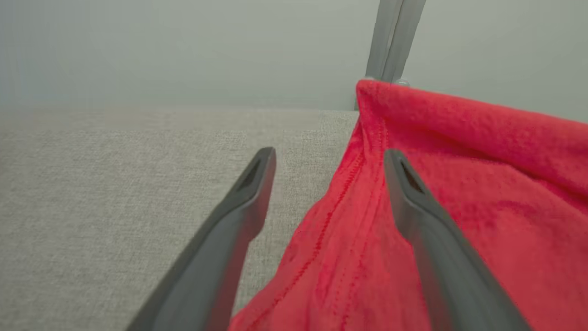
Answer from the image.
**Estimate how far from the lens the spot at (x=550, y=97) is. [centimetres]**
Approximately 53.8 centimetres.

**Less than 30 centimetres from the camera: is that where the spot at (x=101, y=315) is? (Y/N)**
Y.

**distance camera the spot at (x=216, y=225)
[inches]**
Approximately 3.0 inches.

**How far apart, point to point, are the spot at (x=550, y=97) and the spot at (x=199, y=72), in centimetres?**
Approximately 76.2 centimetres.

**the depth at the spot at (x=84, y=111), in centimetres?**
Approximately 26.7 centimetres.

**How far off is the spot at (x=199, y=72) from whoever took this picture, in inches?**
Approximately 21.1 inches.

